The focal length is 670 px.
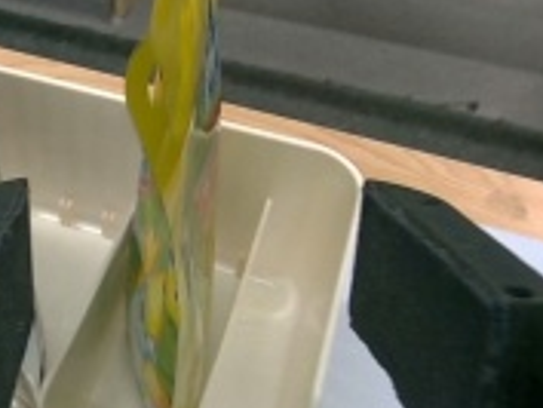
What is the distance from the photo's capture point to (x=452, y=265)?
0.267ft

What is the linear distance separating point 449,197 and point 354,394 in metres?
0.171

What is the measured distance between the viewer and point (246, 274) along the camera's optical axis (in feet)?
1.118

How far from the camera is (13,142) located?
32.9 cm

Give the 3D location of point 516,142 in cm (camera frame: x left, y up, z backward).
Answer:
(-47.1, 12.2, -142.8)

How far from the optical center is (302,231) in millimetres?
322

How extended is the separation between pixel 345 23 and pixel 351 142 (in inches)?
48.77

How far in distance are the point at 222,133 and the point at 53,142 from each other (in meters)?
0.091

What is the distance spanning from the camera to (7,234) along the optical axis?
0.081 metres

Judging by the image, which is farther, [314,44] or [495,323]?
[314,44]

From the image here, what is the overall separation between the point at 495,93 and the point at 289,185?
1.318 meters

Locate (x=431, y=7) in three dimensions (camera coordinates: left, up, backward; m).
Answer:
(-0.380, 0.482, -1.726)

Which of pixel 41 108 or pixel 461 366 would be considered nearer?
pixel 461 366

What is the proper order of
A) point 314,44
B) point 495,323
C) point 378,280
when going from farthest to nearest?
point 314,44, point 378,280, point 495,323

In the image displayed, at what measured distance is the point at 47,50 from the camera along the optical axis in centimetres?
143.6

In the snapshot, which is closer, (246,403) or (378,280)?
(378,280)

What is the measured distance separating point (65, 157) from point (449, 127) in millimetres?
1201

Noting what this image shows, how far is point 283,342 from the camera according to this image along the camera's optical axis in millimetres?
329

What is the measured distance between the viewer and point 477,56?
5.275 feet

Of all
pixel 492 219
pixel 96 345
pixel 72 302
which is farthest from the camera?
pixel 492 219

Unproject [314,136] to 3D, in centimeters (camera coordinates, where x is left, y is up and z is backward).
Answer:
(-2.7, 4.6, -47.1)

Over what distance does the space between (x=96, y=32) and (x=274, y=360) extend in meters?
1.328

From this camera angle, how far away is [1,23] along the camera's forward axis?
4.841 feet
